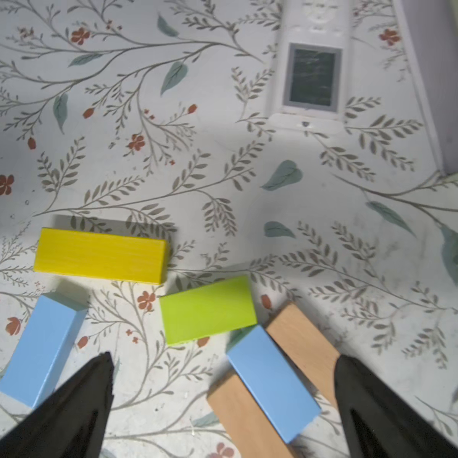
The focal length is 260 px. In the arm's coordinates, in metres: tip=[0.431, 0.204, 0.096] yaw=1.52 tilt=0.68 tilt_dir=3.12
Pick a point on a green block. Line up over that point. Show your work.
Green block: at (207, 308)
Spot straight below the gripper: (231, 334)
Error right in the picture ≈ -0.016 m
Error up in the picture ≈ 0.015 m
Picture right, in the arm's axes = (cos(yaw), sin(yaw)) = (cos(1.52), sin(1.52)) = (0.051, 0.999)
Picture up, in the arm's axes = (-sin(yaw), cos(yaw)) = (-0.999, 0.051)
Move = error right · picture right + error up · picture up = -0.016 · (0.051, 0.999) + 0.015 · (-0.999, 0.051) = (-0.016, -0.015) m
Target = tip + move = (0.431, 0.204) + (-0.016, -0.015) = (0.415, 0.189) m
Distance to move = √((-0.016)² + (-0.015)²) = 0.022 m
Lined up to begin with (within 0.02 m)? 0.022 ≥ 0.02, so no
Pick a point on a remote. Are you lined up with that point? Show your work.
Remote: at (310, 71)
Spot straight below the gripper: (231, 334)
Error right in the picture ≈ 0.057 m
Error up in the picture ≈ 0.174 m
Picture right, in the arm's axes = (cos(yaw), sin(yaw)) = (cos(1.52), sin(1.52)) = (0.051, 0.999)
Picture up, in the arm's axes = (-sin(yaw), cos(yaw)) = (-0.999, 0.051)
Move = error right · picture right + error up · picture up = 0.057 · (0.051, 0.999) + 0.174 · (-0.999, 0.051) = (-0.171, 0.066) m
Target = tip + move = (0.431, 0.204) + (-0.171, 0.066) = (0.260, 0.270) m
Distance to move = √((-0.171)² + 0.066²) = 0.183 m
Lined up (within 0.02 m)? 0.183 ≥ 0.02, so no
